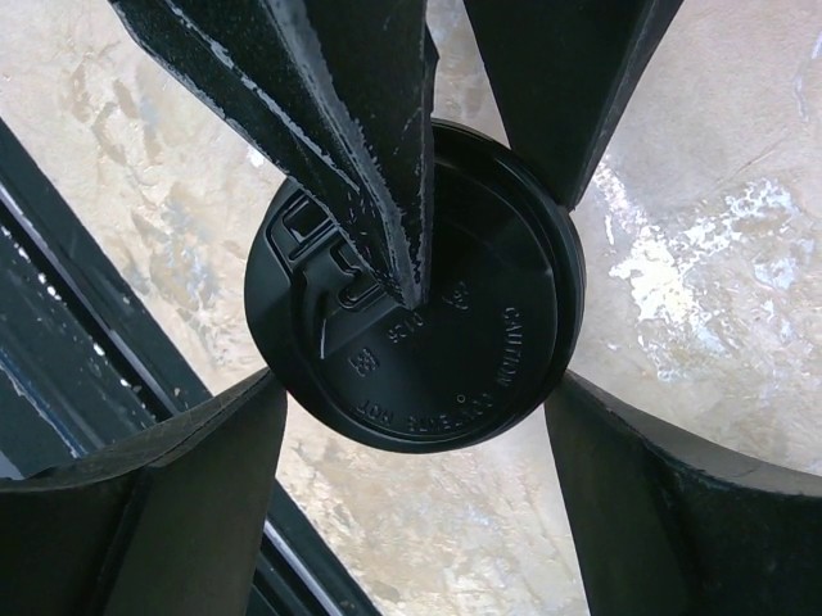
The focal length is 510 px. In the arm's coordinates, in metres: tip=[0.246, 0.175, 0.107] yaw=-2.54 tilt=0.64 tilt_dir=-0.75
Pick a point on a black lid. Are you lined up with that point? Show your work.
Black lid: at (438, 347)
Spot straight below the gripper: (416, 376)
Gap right in the picture ≈ 0.009 m
Gap up in the picture ≈ 0.017 m
Picture right, in the arm's axes = (cos(yaw), sin(yaw)) = (cos(-2.54), sin(-2.54)) = (-0.824, -0.566)
Picture up, in the arm's axes = (-sin(yaw), cos(yaw)) = (0.566, -0.824)
Move = gap right · picture right + gap up · picture up = 0.009 · (-0.824, -0.566) + 0.017 · (0.566, -0.824) = (0.002, -0.019) m
New position = tip + move = (0.246, 0.175) + (0.002, -0.019) = (0.248, 0.156) m
Distance to move = √(0.002² + (-0.019)²) = 0.019 m
Lined up (within 0.02 m)? 0.019 < 0.02, so yes
